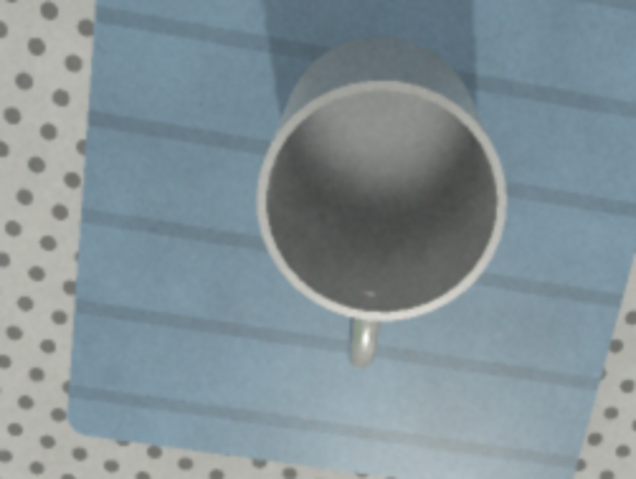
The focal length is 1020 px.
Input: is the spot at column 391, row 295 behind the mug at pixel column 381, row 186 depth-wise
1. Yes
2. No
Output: 2.
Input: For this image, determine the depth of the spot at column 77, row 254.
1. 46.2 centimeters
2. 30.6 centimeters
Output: 1.
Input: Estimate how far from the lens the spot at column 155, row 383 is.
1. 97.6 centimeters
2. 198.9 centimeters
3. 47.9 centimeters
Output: 3.
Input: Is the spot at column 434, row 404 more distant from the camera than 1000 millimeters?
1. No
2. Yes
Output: 1.
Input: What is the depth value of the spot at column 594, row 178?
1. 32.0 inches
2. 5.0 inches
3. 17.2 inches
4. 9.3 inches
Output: 3.
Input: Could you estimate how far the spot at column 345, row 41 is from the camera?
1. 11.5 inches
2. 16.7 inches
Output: 2.
